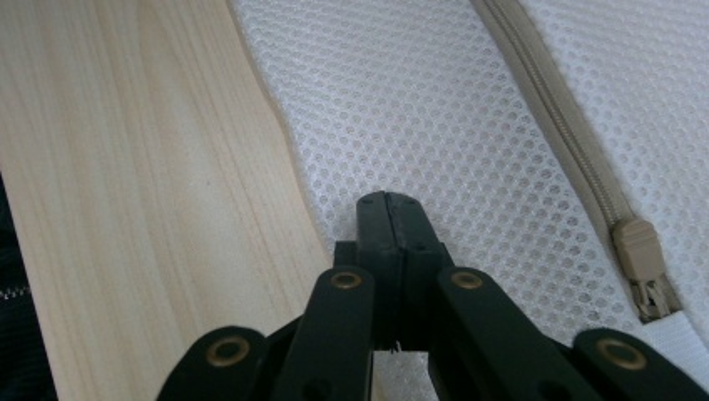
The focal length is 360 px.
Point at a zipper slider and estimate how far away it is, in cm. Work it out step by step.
Position in the image: (639, 248)
Edge pixels: (630, 220), (659, 318)
Size in the image = √((659 - 630)² + (318 - 220)²) = 102 px
True size ≈ 2.9 cm
Distance from the camera = focal length · true size / size in the image = 360 · 2.9 / 102 = 10.2 cm
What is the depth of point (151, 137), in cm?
12.7
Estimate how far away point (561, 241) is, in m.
0.11
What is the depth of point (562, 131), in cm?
11.4
